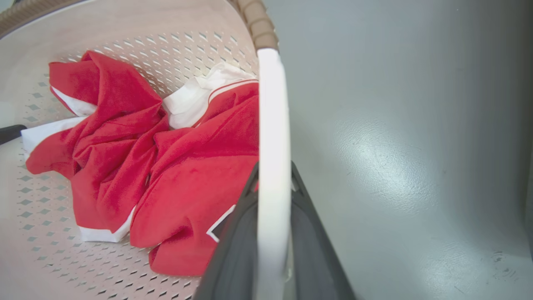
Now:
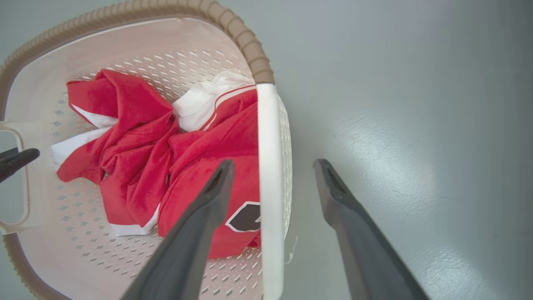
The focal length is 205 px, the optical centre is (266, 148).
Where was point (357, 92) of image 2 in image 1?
[344, 81]
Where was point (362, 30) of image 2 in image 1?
[348, 42]
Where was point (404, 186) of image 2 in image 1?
[373, 142]
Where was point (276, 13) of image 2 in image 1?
[293, 28]
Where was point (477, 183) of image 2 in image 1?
[418, 139]
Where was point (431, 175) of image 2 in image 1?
[389, 134]
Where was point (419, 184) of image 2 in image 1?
[382, 140]
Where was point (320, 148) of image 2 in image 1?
[319, 117]
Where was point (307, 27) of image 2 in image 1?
[313, 38]
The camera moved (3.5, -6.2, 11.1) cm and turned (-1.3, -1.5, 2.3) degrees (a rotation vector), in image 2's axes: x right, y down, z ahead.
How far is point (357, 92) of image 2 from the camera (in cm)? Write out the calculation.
In image 1: (344, 81)
Lens distortion: small
Corrected for the turn = (344, 81) rotated by (1.3, 1.5, -2.3) degrees = (348, 72)
Parallax in y = 72 − 92 = -20 px
Pixels from centre = 72 − 148 = -76 px
Depth = (focal length × move down − pixels from centre × move ahead) ÷ parallax = (205 × (-6.2) − (-76) × 11.1) ÷ (-20) = (-1271 − (-843.6)) ÷ (-20) = -427.4 ÷ (-20) = 21.4 cm
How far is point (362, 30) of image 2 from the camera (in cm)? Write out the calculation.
In image 1: (348, 42)
Lens distortion: small
Corrected for the turn = (348, 42) rotated by (1.3, 1.5, -2.3) degrees = (351, 31)
Parallax in x = 351 − 362 = -11 px
Pixels from centre = 351 − 266 = 85 px
Depth = (focal length × move right − pixels from centre × move ahead) ÷ parallax = (205 × 3.5 − 85 × 11.1) ÷ (-11) = (717.5 − 943.5) ÷ (-11) = -226 ÷ (-11) = 20.5 cm
